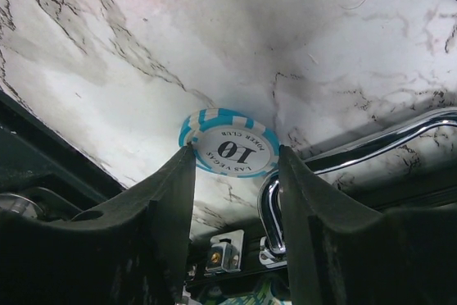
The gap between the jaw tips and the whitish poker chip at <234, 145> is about 0.4 inches.
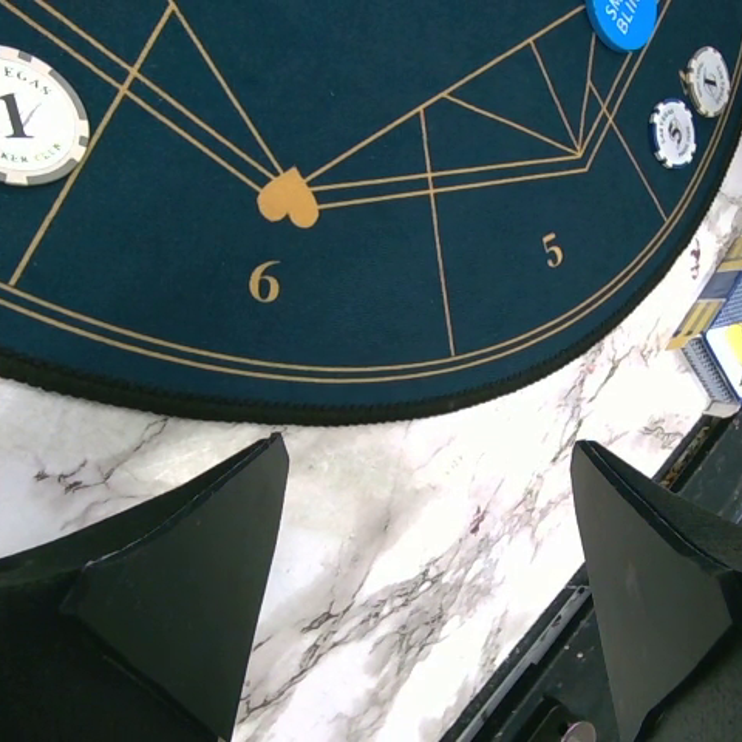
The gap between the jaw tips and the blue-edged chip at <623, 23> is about 11.2 inches.
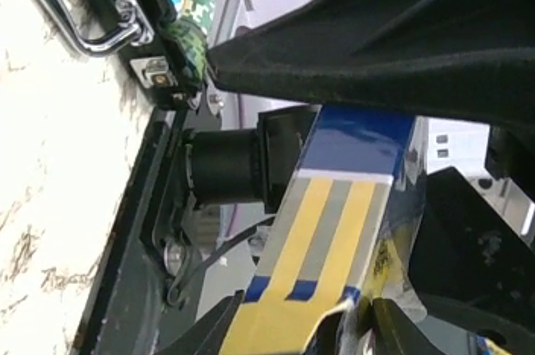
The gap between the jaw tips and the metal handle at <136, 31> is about 10.9 inches.
